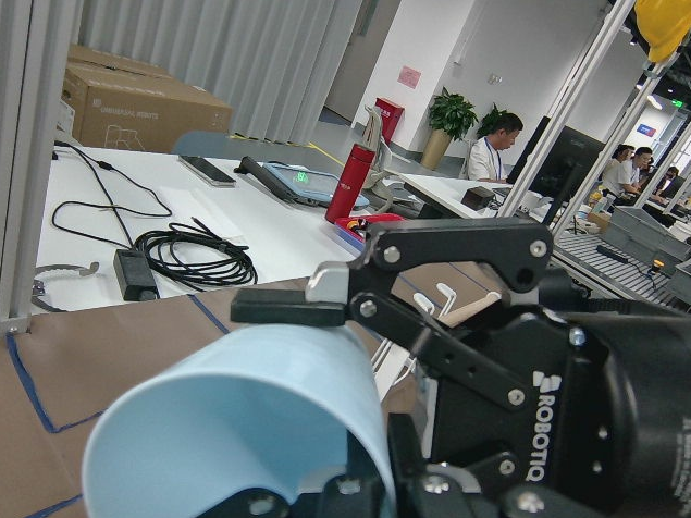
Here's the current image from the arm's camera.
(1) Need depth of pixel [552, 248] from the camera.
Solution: 16.7 cm
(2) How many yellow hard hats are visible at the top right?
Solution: Just one
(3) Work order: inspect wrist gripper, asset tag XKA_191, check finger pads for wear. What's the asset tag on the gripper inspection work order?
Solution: XKA_191
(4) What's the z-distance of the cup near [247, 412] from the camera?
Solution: 18.1 cm
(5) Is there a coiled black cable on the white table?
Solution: Yes, a black cable is coiled on the white table.
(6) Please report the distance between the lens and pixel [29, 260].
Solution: 49.5 cm
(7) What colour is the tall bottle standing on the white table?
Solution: The bottle is red.
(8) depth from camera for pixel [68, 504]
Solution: 40.4 cm
